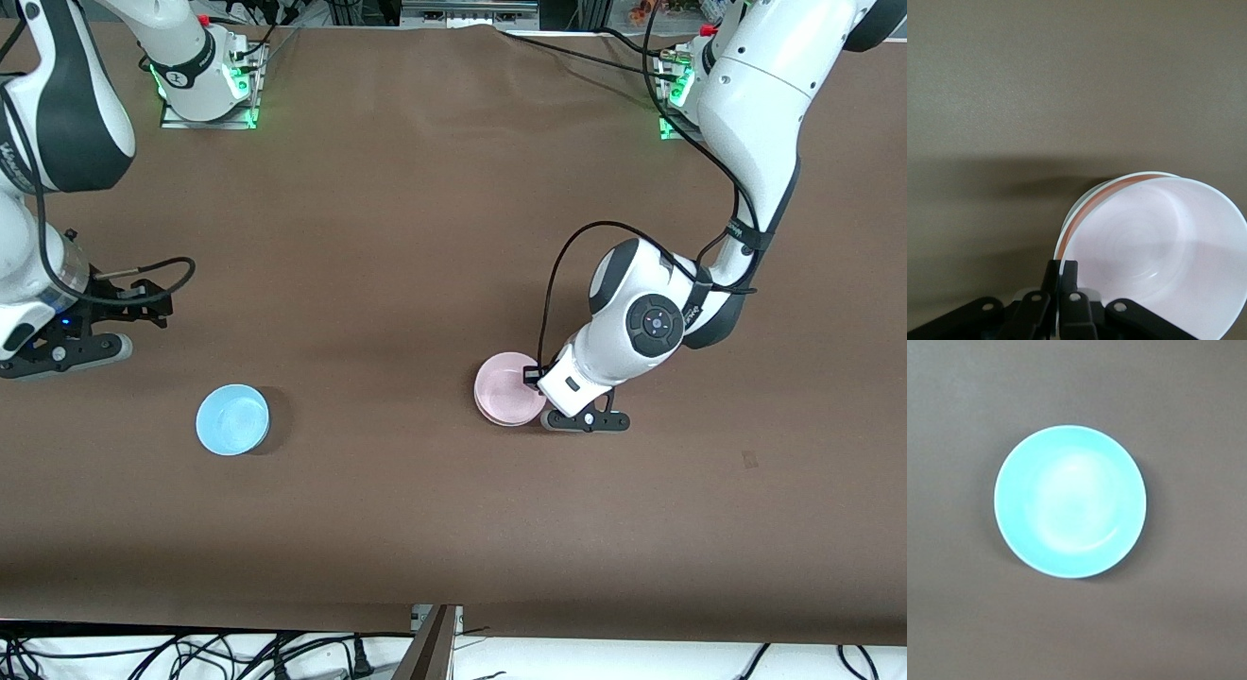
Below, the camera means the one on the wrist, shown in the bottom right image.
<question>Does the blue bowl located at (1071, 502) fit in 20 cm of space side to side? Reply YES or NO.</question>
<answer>YES</answer>
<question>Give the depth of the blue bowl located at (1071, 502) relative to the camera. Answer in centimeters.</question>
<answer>~40.9 cm</answer>
